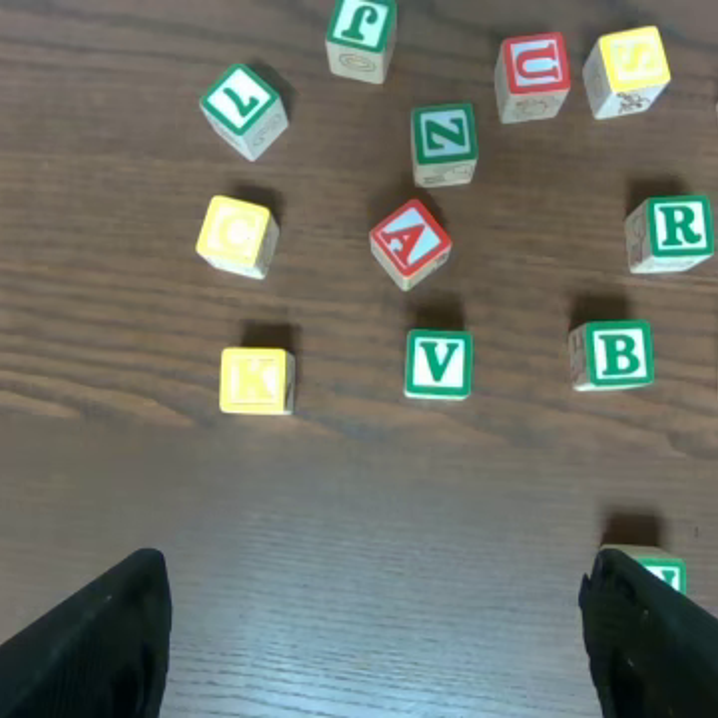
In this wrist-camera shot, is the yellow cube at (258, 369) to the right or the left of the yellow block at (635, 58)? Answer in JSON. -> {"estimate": "left"}
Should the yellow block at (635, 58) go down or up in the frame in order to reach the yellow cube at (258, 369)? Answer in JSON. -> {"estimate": "down"}
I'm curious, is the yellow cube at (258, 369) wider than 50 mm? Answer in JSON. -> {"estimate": false}
